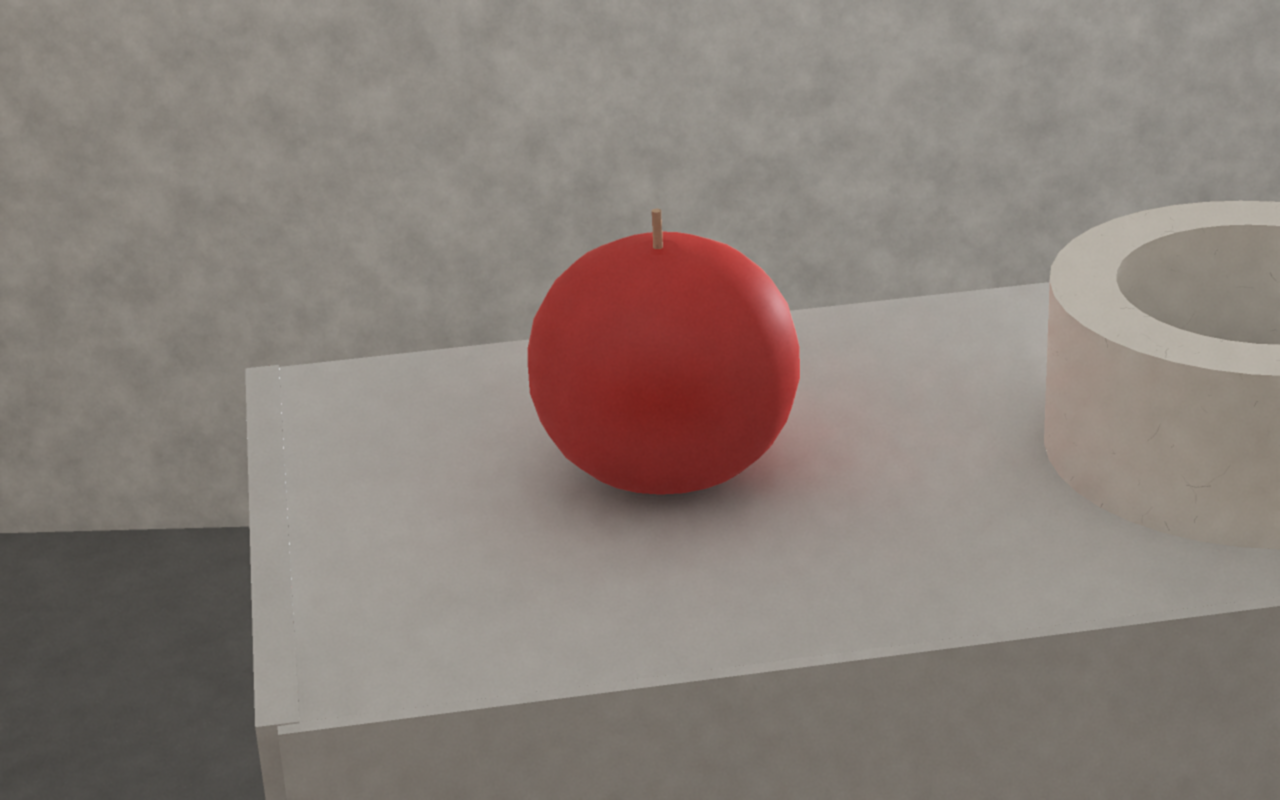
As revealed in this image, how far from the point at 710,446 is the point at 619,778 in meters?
0.090

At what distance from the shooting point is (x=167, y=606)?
317.6 cm

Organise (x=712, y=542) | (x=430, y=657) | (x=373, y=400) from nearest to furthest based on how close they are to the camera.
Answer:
(x=430, y=657), (x=712, y=542), (x=373, y=400)

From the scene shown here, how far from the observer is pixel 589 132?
307.8 cm

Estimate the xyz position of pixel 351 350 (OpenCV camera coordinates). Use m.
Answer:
(-0.392, -0.067, 3.230)

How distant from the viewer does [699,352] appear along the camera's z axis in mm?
591

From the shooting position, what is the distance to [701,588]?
587mm

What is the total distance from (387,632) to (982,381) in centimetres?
20.0

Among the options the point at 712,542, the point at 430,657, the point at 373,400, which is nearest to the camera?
the point at 430,657

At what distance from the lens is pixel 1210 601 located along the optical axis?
1.873 ft

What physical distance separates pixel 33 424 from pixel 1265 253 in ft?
9.278

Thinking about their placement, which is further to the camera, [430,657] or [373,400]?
[373,400]

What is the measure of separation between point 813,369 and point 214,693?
2.394m

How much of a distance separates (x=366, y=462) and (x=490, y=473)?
0.036 metres

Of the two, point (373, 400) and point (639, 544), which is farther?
point (373, 400)

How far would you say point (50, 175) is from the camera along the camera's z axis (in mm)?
3125

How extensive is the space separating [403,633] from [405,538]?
0.046m

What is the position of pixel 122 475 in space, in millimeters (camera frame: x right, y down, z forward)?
(-724, 106, 3327)

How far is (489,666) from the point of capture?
560 mm

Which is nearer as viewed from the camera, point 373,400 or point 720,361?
point 720,361

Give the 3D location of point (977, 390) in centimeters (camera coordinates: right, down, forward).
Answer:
(9.6, -0.3, 67.6)

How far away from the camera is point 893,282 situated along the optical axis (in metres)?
3.163

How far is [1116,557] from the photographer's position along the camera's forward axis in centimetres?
59.1
